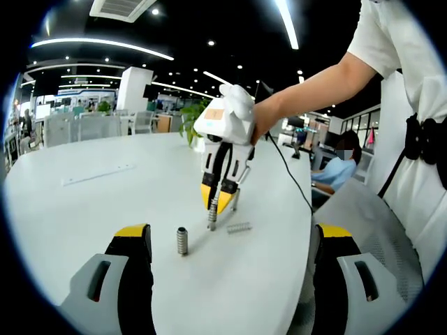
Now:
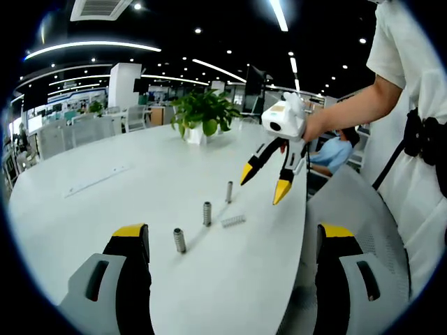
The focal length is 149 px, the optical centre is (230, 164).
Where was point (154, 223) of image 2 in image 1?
[155, 222]
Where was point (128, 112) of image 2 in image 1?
[136, 116]
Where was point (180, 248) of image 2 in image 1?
[182, 250]
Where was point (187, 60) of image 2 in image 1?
[198, 72]
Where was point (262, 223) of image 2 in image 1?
[268, 232]
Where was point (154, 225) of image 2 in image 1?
[155, 224]
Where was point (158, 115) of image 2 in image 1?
[165, 123]
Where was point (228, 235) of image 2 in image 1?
[232, 241]
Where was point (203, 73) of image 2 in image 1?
[212, 87]
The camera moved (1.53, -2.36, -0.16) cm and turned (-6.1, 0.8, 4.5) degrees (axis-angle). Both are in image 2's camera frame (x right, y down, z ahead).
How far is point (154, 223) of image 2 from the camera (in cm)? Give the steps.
Same point in image 1: (155, 222)
Lens distortion: too large to triangulate
Depth by eye ~ 26.0 cm
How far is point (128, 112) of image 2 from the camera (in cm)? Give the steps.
Same point in image 1: (136, 116)
Lens distortion: too large to triangulate
Depth by eye ~ 225.7 cm
